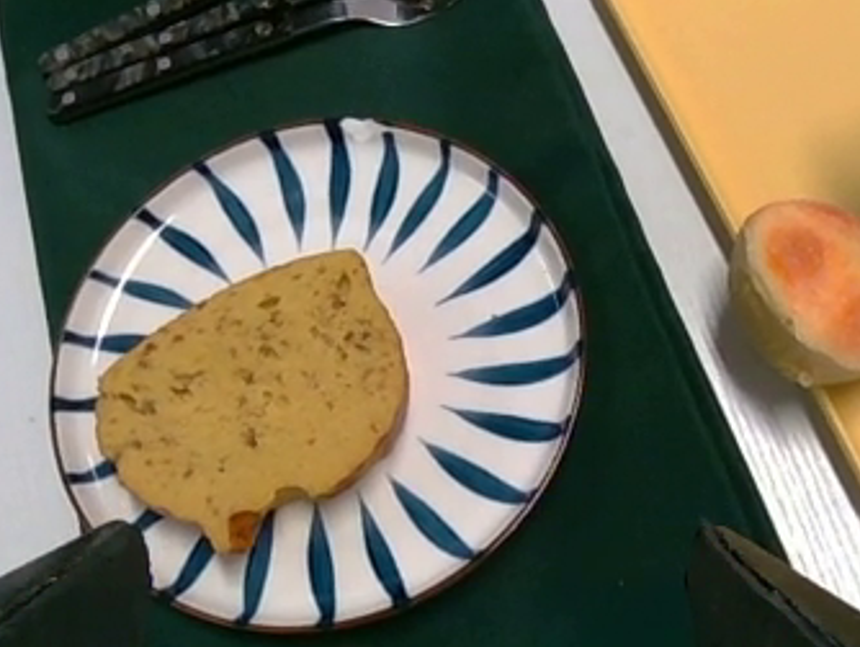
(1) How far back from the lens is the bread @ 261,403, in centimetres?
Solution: approximately 35.2cm
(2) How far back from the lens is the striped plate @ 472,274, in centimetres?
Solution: approximately 38.0cm
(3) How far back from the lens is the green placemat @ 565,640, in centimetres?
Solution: approximately 33.2cm
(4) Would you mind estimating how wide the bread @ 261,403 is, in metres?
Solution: approximately 0.108m
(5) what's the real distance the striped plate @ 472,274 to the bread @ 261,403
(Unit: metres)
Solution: approximately 0.093m
